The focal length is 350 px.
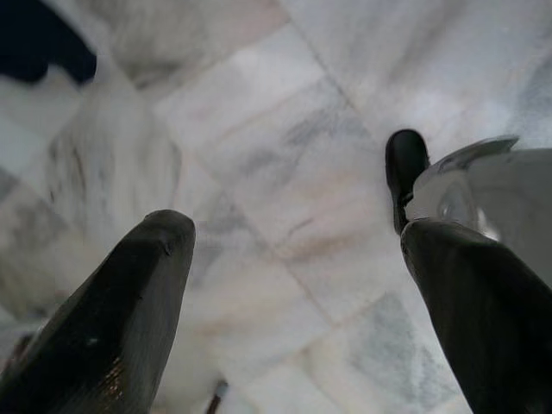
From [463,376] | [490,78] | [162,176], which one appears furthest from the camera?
[162,176]

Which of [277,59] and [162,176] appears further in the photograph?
[162,176]

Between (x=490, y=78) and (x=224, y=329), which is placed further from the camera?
(x=224, y=329)

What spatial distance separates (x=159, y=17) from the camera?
625 millimetres

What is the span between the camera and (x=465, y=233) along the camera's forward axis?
8.1 centimetres

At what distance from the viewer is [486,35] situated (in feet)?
1.788

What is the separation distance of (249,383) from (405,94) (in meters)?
0.667

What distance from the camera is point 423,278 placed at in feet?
0.302

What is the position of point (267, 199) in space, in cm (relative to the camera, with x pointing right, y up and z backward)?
(-1.9, 1.1, -66.5)

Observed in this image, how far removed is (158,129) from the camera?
0.673 metres

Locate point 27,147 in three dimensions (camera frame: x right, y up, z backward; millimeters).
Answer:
(-550, 129, -758)

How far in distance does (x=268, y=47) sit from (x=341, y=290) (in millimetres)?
469

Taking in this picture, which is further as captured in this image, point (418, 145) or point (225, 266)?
point (225, 266)

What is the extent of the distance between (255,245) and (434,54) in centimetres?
45.9

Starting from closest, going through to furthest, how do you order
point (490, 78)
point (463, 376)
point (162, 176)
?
point (463, 376) < point (490, 78) < point (162, 176)

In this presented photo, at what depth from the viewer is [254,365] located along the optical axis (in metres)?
0.750

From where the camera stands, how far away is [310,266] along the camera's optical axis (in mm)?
680

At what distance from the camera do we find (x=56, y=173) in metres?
0.751

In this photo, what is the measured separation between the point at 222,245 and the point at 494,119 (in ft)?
1.761

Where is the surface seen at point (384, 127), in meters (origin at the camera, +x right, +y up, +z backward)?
(0.184, 0.136, -0.600)

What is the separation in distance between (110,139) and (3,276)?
0.497 meters

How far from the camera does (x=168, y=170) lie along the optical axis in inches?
27.07

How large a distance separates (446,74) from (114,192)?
0.666m
